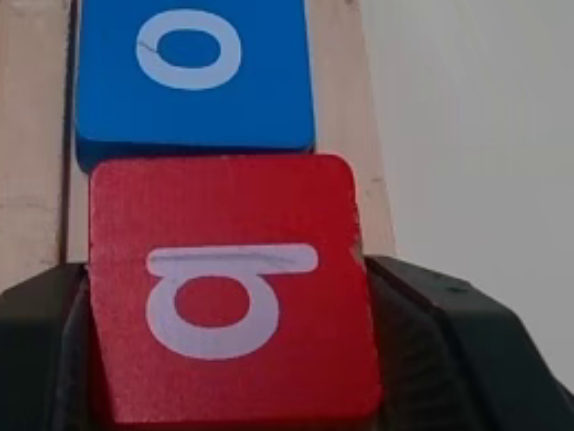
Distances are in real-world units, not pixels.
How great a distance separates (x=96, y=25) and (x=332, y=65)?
0.036m

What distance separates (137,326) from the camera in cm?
9.0

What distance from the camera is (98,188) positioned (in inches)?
3.80

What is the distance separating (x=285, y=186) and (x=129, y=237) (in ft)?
0.061

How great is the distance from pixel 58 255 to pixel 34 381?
0.036m

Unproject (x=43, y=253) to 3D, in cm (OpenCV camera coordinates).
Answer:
(-3.0, 0.5, 10.3)

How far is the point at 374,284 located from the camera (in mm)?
99

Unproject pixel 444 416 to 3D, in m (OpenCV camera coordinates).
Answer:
(0.013, 0.017, 0.079)

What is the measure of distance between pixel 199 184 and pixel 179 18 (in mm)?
29

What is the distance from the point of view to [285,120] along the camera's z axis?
11.0 centimetres

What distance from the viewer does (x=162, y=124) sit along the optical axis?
4.14 inches

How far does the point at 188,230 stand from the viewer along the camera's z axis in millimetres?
96

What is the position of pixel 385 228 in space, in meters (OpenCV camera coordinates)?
(0.013, 0.002, 0.122)

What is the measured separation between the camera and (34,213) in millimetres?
107

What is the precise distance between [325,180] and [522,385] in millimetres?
35

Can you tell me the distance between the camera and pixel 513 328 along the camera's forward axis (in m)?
0.082

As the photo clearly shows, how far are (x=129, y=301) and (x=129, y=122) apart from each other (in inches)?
0.96

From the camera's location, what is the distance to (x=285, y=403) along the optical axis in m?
0.089
